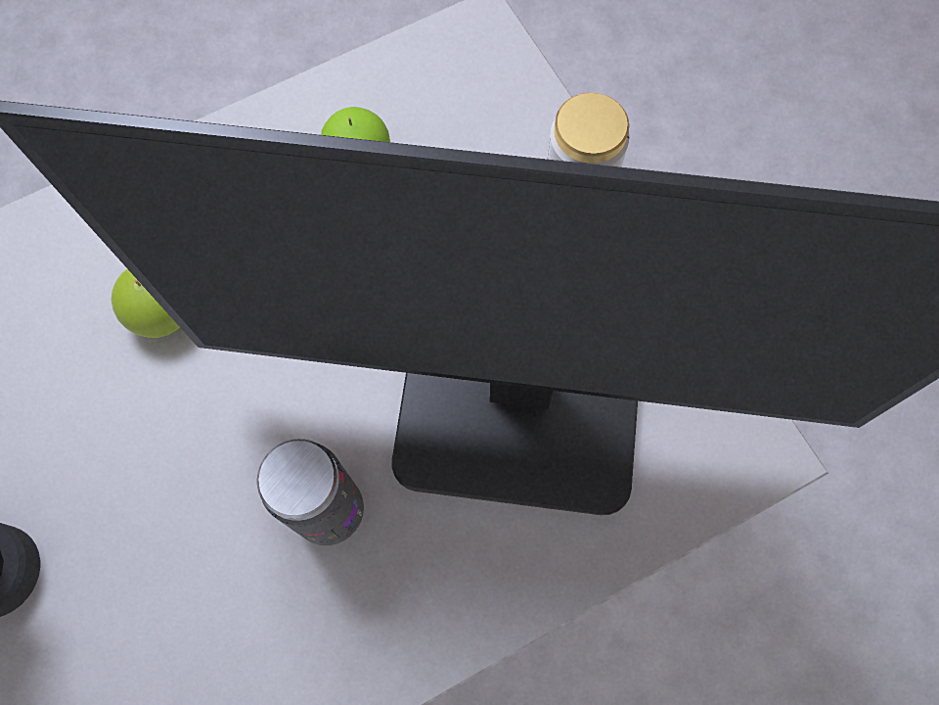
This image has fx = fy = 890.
1. Hey, which is nearer the camera, the monitor seen at (510, 287) or the surface at (153, 320)? Answer in a sentence.
The monitor seen at (510, 287) is nearer.
2. Hey, which is nearer the camera, the jar seen at (310, 492) or the surface at (633, 410)? Answer in a sentence.
The jar seen at (310, 492) is nearer.
3. Hey, which is nearer the camera, the surface at (188, 283) or the surface at (604, 427)? Answer in a sentence.
The surface at (188, 283) is nearer.
4. Hey, which is nearer the camera, the surface at (635, 433) or the surface at (171, 170)? Answer in a sentence.
The surface at (171, 170) is nearer.
5. Give the depth of the surface at (291, 339) relative to the camera. Use cm. Tell me briefly.
Approximately 70.0 centimetres.
6. What's the length of the vector from the monitor seen at (510, 287) to the surface at (635, 433)? Use cm. Answer in a sentence.
They're about 32.2 centimetres apart.
